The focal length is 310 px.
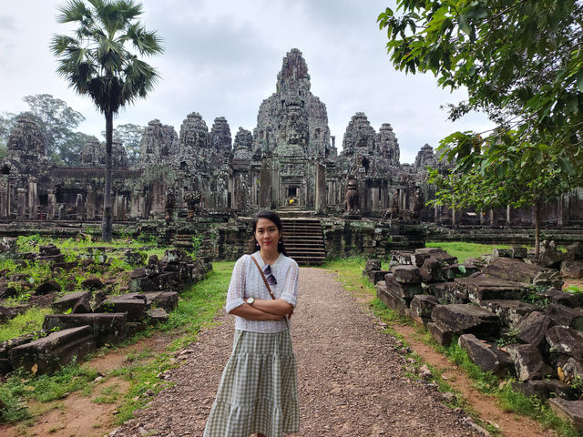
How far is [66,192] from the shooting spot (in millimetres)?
26078

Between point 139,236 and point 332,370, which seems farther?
point 139,236

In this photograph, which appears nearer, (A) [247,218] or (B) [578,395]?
(B) [578,395]

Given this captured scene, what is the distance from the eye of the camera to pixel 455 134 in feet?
8.84

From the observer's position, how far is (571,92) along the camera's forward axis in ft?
7.68

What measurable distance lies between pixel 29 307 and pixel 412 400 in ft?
20.0

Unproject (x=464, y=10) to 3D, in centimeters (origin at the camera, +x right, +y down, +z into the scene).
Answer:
(125, -151, 227)

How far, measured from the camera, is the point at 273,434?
1.92 metres

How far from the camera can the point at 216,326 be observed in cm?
516

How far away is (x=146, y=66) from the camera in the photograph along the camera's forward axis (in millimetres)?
15273

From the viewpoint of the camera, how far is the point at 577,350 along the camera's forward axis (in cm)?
284

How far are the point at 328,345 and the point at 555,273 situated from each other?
3.63m

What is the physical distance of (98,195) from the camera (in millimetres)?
26422

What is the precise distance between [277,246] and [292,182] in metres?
19.7

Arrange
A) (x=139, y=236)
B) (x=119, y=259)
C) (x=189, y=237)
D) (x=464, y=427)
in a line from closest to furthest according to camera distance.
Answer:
1. (x=464, y=427)
2. (x=119, y=259)
3. (x=189, y=237)
4. (x=139, y=236)

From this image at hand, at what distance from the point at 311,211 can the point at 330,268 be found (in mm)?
6529

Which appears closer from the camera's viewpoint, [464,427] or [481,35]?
[464,427]

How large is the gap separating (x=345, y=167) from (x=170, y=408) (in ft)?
88.4

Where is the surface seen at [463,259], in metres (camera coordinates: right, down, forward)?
(6.34, 1.53, 11.53)

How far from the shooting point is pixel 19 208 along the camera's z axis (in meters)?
22.2

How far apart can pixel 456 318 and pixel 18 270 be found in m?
9.64

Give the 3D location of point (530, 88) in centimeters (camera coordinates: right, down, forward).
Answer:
(229, -124, 298)

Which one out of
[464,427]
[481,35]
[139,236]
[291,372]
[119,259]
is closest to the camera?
[291,372]
